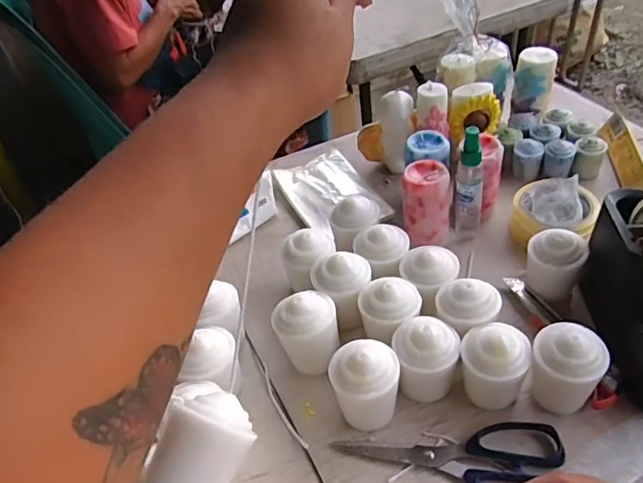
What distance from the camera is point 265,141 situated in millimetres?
237

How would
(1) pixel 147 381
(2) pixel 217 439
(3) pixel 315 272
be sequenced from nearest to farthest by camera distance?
1. (1) pixel 147 381
2. (2) pixel 217 439
3. (3) pixel 315 272

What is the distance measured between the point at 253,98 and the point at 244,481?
319 mm

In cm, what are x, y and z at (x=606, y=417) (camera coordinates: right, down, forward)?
(24.2, 14.9, 40.4)

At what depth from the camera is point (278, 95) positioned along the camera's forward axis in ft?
0.78

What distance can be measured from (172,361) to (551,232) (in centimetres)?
40.6

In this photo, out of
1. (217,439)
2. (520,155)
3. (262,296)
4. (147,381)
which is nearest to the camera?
(147,381)

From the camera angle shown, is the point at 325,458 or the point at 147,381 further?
the point at 325,458

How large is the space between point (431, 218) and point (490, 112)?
0.20 meters

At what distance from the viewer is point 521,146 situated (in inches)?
25.48

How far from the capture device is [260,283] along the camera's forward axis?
583 millimetres

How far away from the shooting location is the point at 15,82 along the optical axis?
191.0 centimetres

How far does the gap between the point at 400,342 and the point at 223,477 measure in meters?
0.17

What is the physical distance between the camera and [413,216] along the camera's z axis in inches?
22.30

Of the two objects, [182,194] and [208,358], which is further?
[208,358]

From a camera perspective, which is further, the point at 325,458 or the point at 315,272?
the point at 315,272

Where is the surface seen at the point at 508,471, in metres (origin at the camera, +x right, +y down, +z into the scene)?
(0.145, 0.178, 0.373)

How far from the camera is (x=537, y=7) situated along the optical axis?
111.3cm

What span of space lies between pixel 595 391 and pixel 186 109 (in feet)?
1.27

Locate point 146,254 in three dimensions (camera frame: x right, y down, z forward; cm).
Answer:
(-6.1, 0.6, 19.1)

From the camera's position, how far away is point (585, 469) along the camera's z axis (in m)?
0.37

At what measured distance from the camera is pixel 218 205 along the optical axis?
223 millimetres

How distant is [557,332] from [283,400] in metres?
0.25
